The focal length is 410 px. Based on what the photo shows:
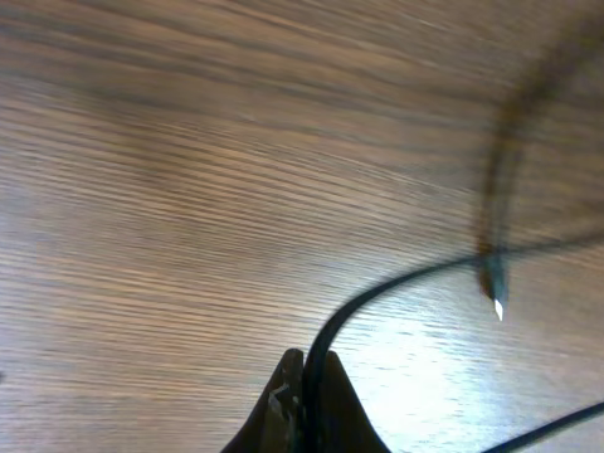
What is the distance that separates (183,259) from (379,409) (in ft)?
0.350

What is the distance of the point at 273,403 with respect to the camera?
0.070m

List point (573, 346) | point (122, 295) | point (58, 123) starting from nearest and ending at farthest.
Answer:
point (58, 123) → point (122, 295) → point (573, 346)

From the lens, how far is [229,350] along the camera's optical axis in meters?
0.150

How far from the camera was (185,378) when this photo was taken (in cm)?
15.0

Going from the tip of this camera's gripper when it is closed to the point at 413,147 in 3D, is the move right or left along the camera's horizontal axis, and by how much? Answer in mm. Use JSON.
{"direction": "right", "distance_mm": 34}

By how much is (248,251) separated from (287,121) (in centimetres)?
4.4

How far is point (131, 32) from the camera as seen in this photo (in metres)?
0.109

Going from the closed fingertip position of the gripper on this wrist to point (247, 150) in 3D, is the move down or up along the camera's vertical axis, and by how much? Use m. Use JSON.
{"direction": "up", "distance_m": 0.057}

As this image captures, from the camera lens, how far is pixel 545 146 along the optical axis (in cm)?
14.4

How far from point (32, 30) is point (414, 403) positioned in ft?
0.616

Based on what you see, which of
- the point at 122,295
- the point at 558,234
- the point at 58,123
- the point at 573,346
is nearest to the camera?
the point at 58,123

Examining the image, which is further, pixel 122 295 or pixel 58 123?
pixel 122 295

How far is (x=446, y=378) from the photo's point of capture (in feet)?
0.575

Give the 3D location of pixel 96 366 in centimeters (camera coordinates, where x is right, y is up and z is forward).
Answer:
(-7.0, -4.8, 14.2)

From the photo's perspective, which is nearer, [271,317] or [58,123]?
[58,123]

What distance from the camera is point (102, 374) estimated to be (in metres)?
0.143

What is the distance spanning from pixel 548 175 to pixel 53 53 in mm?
164

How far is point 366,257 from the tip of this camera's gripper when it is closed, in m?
0.060

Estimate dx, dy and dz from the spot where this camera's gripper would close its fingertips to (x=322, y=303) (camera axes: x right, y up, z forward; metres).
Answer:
(0.005, 0.006, 0.055)

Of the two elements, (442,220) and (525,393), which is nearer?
(442,220)

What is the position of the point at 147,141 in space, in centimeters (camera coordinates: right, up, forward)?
(-4.4, 2.5, 12.0)

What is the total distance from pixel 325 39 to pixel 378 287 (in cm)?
8.7

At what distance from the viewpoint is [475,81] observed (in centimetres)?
13.1

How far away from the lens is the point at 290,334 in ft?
0.499

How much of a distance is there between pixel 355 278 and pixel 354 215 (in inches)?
0.96

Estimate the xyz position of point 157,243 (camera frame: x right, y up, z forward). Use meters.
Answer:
(-0.045, -0.005, 0.131)
